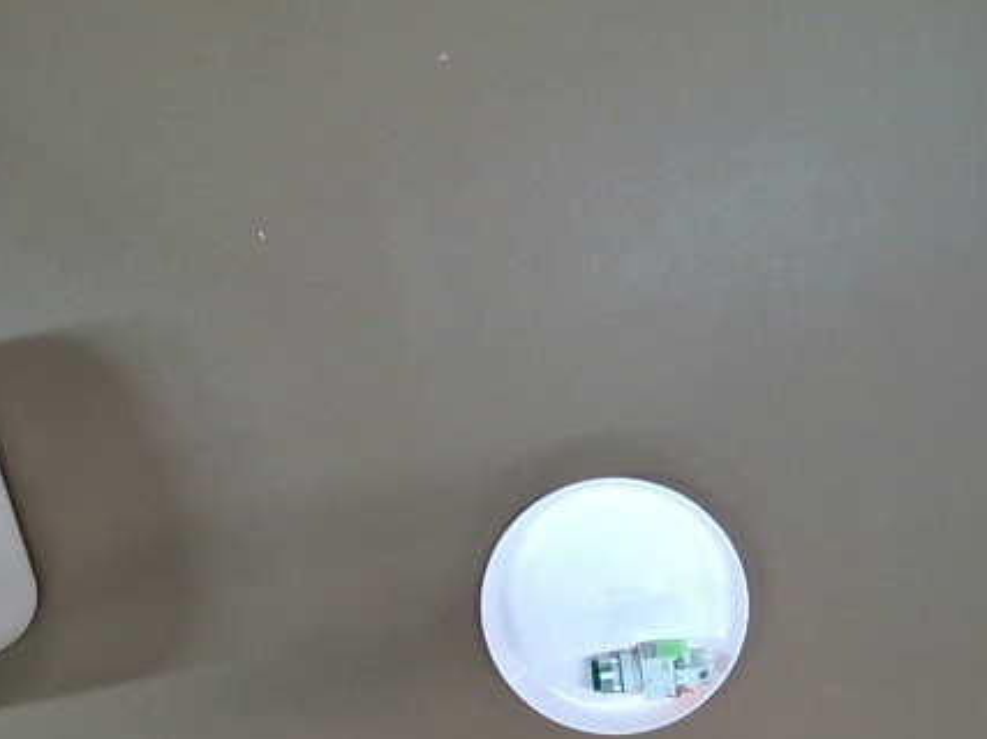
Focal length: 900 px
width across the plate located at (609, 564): 18.4 centimetres.
